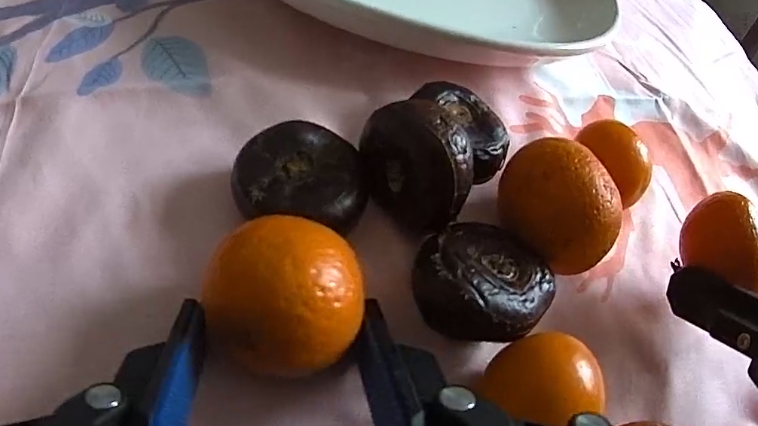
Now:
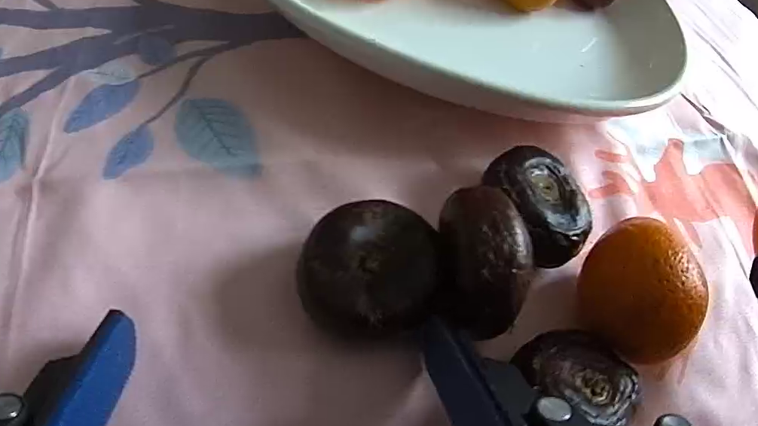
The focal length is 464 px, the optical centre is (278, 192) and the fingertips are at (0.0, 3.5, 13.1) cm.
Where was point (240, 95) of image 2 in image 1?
[200, 35]
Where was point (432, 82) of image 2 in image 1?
[360, 20]
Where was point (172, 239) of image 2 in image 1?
[130, 141]
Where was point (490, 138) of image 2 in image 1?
[418, 76]
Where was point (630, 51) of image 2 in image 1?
[563, 16]
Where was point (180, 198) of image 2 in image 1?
[140, 109]
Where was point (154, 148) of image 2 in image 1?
[122, 73]
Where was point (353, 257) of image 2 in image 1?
[279, 162]
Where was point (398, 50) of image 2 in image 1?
out of view
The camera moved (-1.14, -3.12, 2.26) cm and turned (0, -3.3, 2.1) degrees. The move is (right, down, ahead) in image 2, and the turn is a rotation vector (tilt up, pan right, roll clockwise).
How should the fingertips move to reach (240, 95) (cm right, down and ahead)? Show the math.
Same point in image 1: (200, 35)
Lens distortion: too large to triangulate
Depth: about 17.5 cm
Right of the camera = (x - centre x) * depth / focal length = (240 - 278) * 17.5 / 464 = -1.4 cm
Down from the camera = (y - centre y) * depth / focal length = (95 - 192) * 17.5 / 464 = -3.7 cm
Offset = (right, down, depth) - fingertips = (-1.4, -3.7, 17.5) - (0.0, 3.5, 13.1) = (-1.4, -7.2, 4.4) cm
Between the fingers? no
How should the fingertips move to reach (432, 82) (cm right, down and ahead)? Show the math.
Same point in image 1: (360, 20)
Lens distortion: too large to triangulate
Depth: about 14.2 cm
Right of the camera: about 5.0 cm
Down from the camera: about -3.6 cm
Offset = (right, down, depth) - fingertips = (5.0, -3.6, 14.2) - (0.0, 3.5, 13.1) = (5.0, -7.1, 1.1) cm
Between the fingers? no
